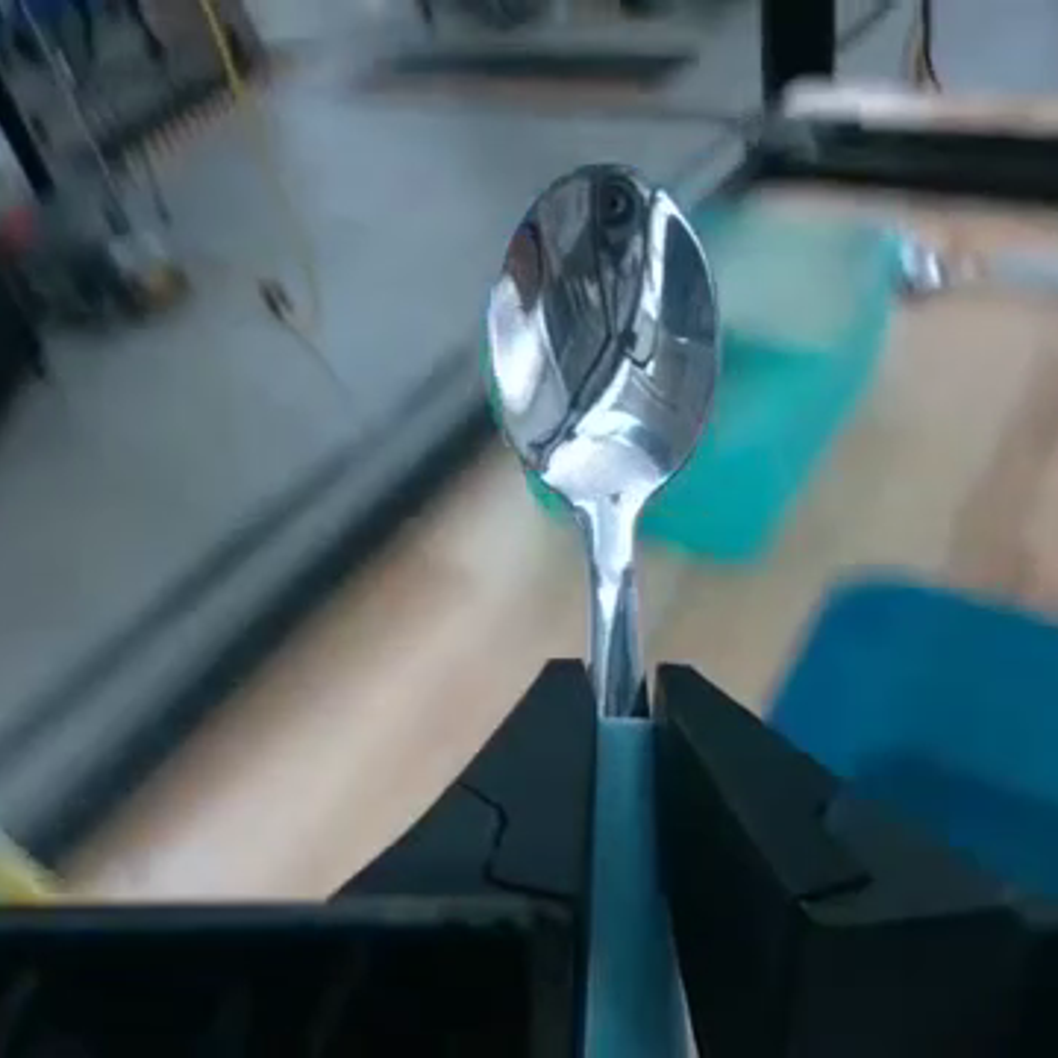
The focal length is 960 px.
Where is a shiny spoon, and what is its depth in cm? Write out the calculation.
Location: (598, 295)
Opposite edges: (506, 437), (700, 437)
Size in pixels = 700 - 506 = 194 px
Actual size: about 2.3 cm
Distance = focal length * actual size / size in pixels = 960 * 2.3 / 194 = 11.4 cm
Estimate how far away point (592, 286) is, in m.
0.117
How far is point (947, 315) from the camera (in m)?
0.495
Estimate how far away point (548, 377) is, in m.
0.117
